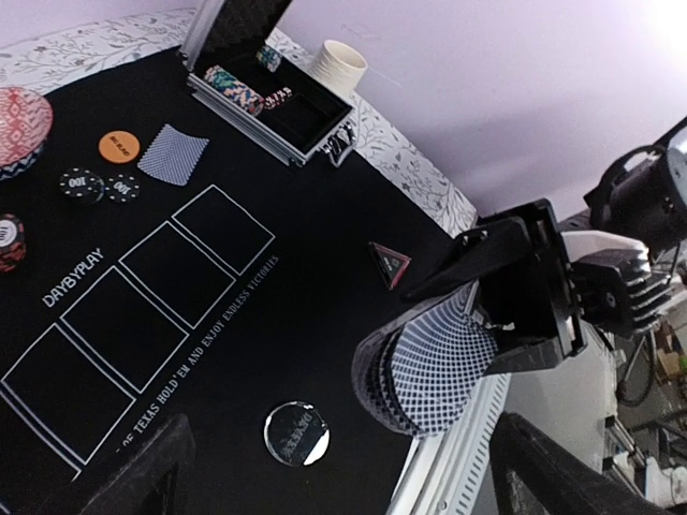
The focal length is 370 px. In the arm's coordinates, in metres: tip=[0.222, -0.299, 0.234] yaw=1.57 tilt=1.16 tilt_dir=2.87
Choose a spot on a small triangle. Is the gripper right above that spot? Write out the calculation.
Small triangle: at (392, 263)
Going straight down, the gripper lands at: (196, 458)
Gap right in the image ~ 0.209 m
Gap up in the image ~ 0.260 m
Image right, in the arm's axes = (cos(yaw), sin(yaw)) = (cos(1.57), sin(1.57)) = (0.001, 1.000)
Image up, in the arm's axes = (-sin(yaw), cos(yaw)) = (-1.000, 0.001)
Move = gap right * image right + gap up * image up = 0.209 * (0.001, 1.000) + 0.260 * (-1.000, 0.001) = (-0.260, 0.209) m
New position = tip + move = (0.222, -0.299) + (-0.260, 0.209) = (-0.038, -0.090) m
Length of the move = sqrt((-0.260)**2 + 0.209**2) = 0.334 m
Lined up (within 0.02 m)? 0.334 >= 0.02, so no
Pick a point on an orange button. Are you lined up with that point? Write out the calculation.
Orange button: at (120, 147)
Going straight down, the gripper lands at: (196, 458)
Gap right in the image ~ -0.156 m
Gap up in the image ~ 0.289 m
Image right, in the arm's axes = (cos(yaw), sin(yaw)) = (cos(1.57), sin(1.57)) = (0.001, 1.000)
Image up, in the arm's axes = (-sin(yaw), cos(yaw)) = (-1.000, 0.001)
Move = gap right * image right + gap up * image up = -0.156 * (0.001, 1.000) + 0.289 * (-1.000, 0.001) = (-0.289, -0.156) m
New position = tip + move = (0.222, -0.299) + (-0.289, -0.156) = (-0.067, -0.455) m
Length of the move = sqrt((-0.289)**2 + (-0.156)**2) = 0.328 m
Lined up (within 0.02 m)? 0.328 >= 0.02, so no
